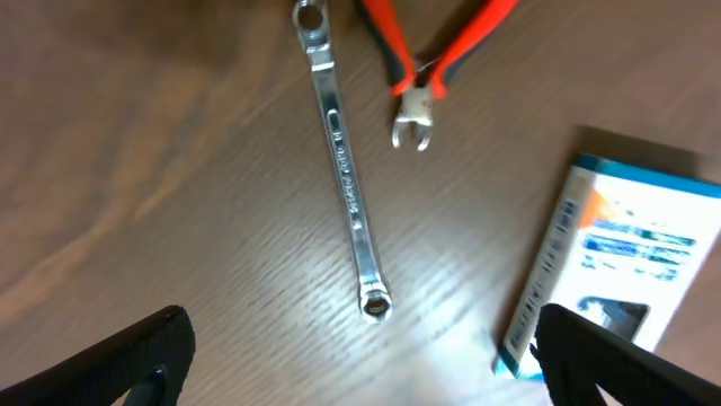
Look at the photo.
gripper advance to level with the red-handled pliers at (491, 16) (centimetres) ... 10.7
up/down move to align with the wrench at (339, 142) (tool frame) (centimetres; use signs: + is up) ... 2.2
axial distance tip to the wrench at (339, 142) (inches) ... 4.2
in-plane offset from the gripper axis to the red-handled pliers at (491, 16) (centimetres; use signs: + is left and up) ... (-5.8, 7.9)
